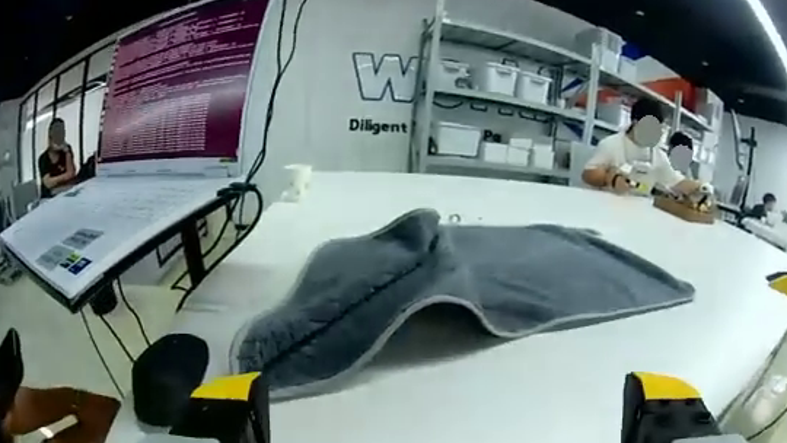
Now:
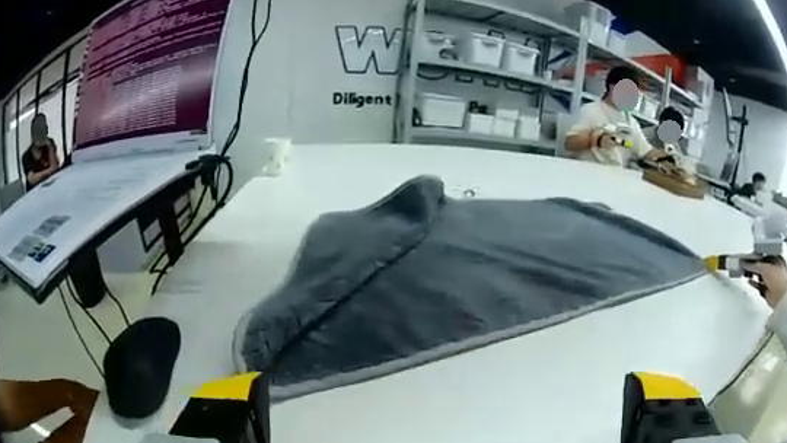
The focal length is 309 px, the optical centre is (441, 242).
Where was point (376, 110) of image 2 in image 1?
[392, 137]
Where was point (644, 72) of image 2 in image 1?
[656, 98]
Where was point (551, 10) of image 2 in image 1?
[563, 38]
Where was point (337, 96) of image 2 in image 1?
[353, 123]
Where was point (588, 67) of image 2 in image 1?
[599, 94]
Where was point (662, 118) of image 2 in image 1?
[672, 143]
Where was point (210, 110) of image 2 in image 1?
[240, 139]
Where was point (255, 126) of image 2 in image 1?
[278, 152]
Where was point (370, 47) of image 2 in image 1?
[387, 74]
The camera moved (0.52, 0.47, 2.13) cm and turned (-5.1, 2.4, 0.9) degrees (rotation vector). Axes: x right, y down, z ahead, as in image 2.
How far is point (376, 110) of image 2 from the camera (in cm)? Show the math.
Match in image 1: (392, 137)
Lens distortion: too large to triangulate
Estimated depth ~ 257.9 cm
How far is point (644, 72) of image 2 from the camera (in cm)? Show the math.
Match in image 1: (656, 98)
Lens distortion: too large to triangulate
Estimated depth ~ 255.6 cm
